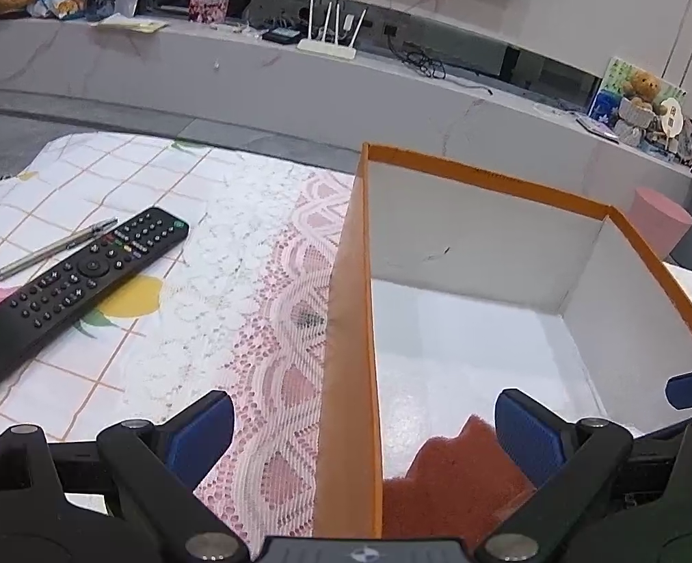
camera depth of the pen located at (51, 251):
0.36 m
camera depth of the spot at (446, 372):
0.35 m
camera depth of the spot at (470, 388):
0.34 m
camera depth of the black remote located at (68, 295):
0.31 m
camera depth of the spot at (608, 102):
1.72 m
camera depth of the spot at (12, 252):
0.35 m
